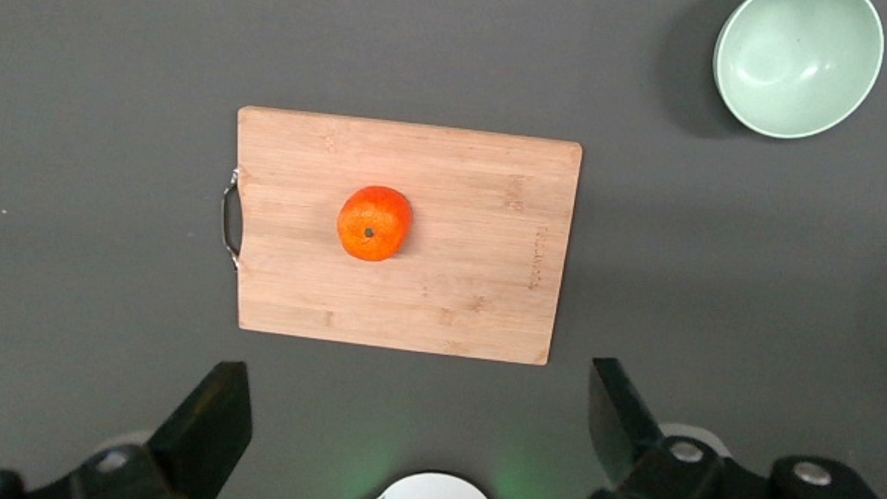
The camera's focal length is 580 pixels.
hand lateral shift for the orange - 65 mm left
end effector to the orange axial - 357 mm
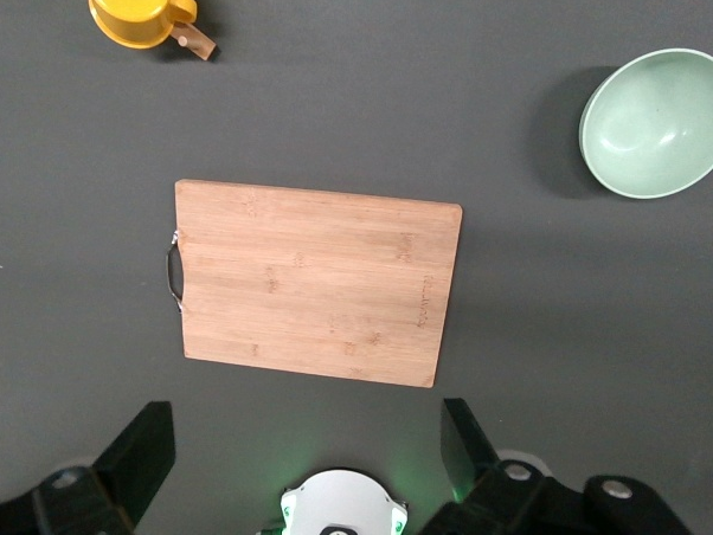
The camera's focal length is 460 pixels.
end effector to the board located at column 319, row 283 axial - 390 mm
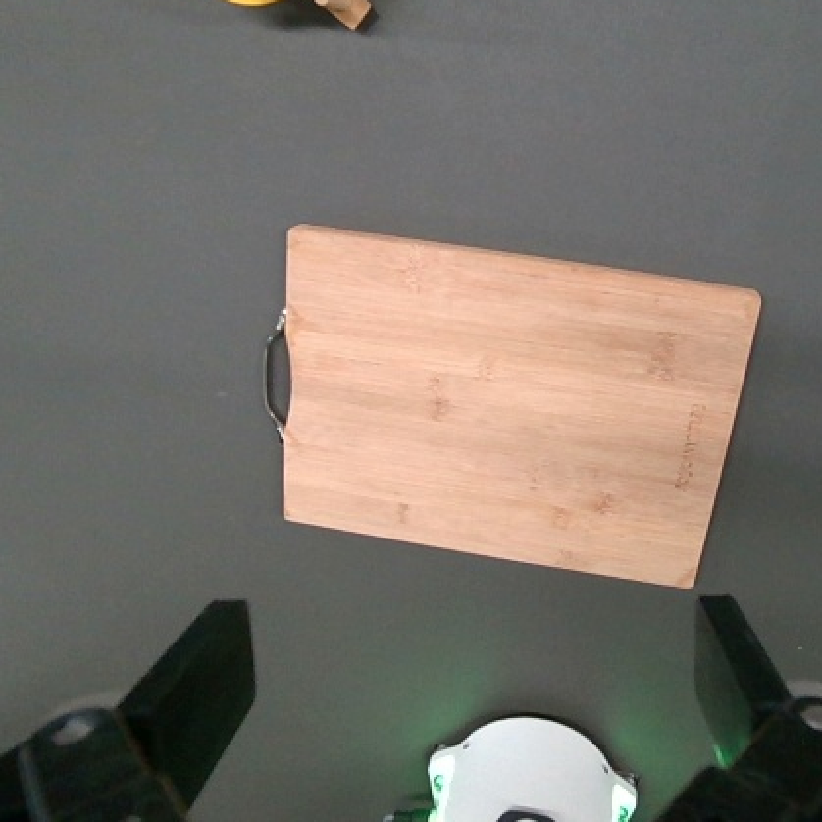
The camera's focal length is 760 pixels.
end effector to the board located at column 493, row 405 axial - 393 mm
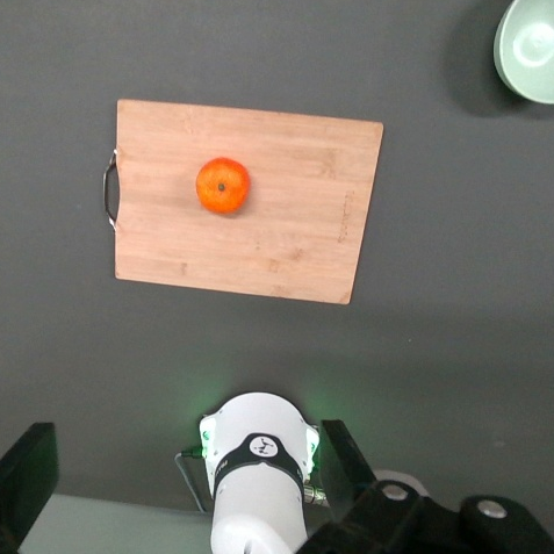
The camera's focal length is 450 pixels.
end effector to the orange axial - 377 mm
